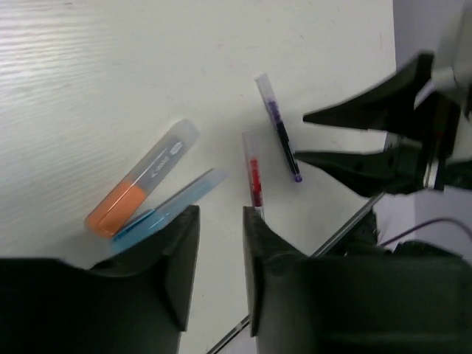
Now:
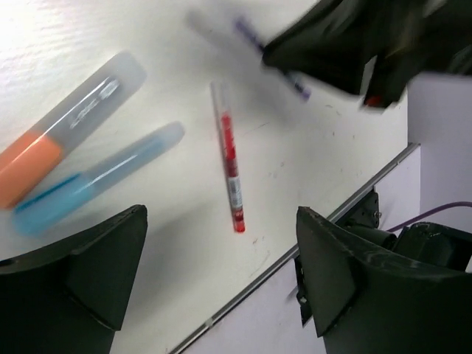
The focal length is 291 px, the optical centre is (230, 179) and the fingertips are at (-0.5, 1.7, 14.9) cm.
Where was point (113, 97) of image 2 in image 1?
[178, 153]
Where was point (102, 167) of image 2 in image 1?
[170, 205]
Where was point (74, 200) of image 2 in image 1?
[151, 231]
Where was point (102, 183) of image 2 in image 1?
[170, 217]
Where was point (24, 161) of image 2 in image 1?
[123, 202]
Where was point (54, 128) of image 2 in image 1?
[141, 178]
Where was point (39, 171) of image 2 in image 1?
[130, 210]
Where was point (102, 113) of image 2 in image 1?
[170, 165]
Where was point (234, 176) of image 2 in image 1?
[259, 206]
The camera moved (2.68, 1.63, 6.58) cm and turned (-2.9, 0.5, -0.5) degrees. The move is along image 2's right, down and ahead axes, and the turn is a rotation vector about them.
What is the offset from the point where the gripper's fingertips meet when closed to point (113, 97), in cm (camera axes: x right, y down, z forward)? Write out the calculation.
Match in image 1: (178, 153)
Lens distortion: small
Corrected for the turn = (178, 153) rotated by (2.9, -0.5, 0.5) degrees = (175, 138)
Disparity in x = 175 - 113 = 62 px
Pixels from centre = 175 - 230 = -55 px
Depth = (focal length * move right - pixels from centre * move ahead) / disparity = (291 * 2.68 - (-55) * 6.58) / 62 = (779.88 - (-361.9)) / 62 = 1141.78 / 62 = 18.4 cm
Right of the camera = (x - centre x) * depth / focal length = (113 - 230) * 18.4 / 291 = -7.4 cm
Down from the camera = (y - centre y) * depth / focal length = (97 - 179) * 18.4 / 291 = -5.2 cm
Offset = (right, down, depth) - fingertips = (-7.4, -5.2, 18.4) - (-0.5, 1.7, 14.9) = (-6.9, -6.9, 3.5) cm
If I closed now, would that point be between the fingertips? no
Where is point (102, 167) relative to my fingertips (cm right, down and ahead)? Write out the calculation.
Match in image 1: (170, 205)
Lens distortion: small
Corrected for the turn = (170, 205) rotated by (2.9, -0.5, 0.5) degrees = (167, 190)
Disparity in x = 167 - 102 = 65 px
Pixels from centre = 167 - 230 = -63 px
Depth = (focal length * move right - pixels from centre * move ahead) / disparity = (291 * 2.68 - (-63) * 6.58) / 65 = (779.88 - (-414.54)) / 65 = 1194.42 / 65 = 18.4 cm
Right of the camera = (x - centre x) * depth / focal length = (102 - 230) * 18.4 / 291 = -8.1 cm
Down from the camera = (y - centre y) * depth / focal length = (167 - 179) * 18.4 / 291 = -0.8 cm
Offset = (right, down, depth) - fingertips = (-8.1, -0.8, 18.4) - (-0.5, 1.7, 14.9) = (-7.6, -2.5, 3.5) cm
If I closed now, would that point be between the fingertips? no
